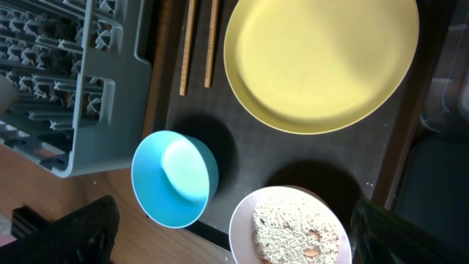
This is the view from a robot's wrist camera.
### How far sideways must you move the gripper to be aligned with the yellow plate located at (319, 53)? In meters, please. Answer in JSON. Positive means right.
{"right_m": 0.093}

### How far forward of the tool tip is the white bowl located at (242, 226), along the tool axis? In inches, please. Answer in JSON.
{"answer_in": 5.3}

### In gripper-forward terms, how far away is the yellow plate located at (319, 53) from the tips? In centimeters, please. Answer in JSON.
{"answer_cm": 19.5}

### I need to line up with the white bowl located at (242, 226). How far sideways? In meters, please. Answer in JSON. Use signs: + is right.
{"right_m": 0.011}

